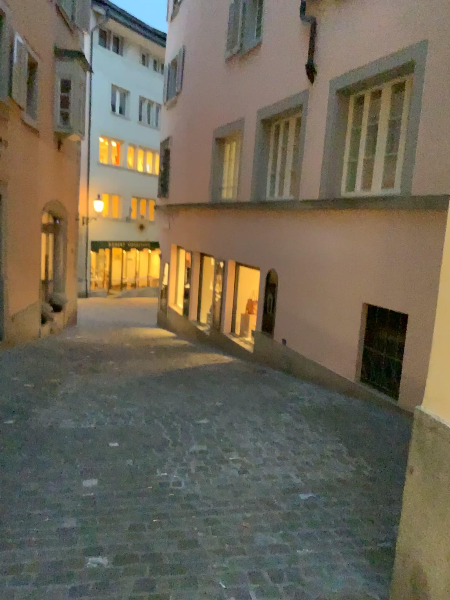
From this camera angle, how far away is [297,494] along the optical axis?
3078 mm

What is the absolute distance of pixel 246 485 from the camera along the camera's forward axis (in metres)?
3.21

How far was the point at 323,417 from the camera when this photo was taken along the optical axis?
15.7 feet

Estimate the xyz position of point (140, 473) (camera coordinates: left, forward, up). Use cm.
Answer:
(56, 337, -121)

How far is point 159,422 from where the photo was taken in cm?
456

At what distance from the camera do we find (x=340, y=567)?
233cm

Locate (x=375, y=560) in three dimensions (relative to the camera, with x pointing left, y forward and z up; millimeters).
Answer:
(-720, 2387, -1272)

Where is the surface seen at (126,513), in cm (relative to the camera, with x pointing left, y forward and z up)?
(55, 281, -123)

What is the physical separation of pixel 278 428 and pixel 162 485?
149cm

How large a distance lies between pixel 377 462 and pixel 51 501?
2266mm

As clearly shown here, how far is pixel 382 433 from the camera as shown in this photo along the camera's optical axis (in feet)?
14.2

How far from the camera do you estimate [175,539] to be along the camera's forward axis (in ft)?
8.37

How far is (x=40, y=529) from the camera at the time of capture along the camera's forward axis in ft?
8.56

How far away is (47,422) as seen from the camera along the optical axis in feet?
14.7
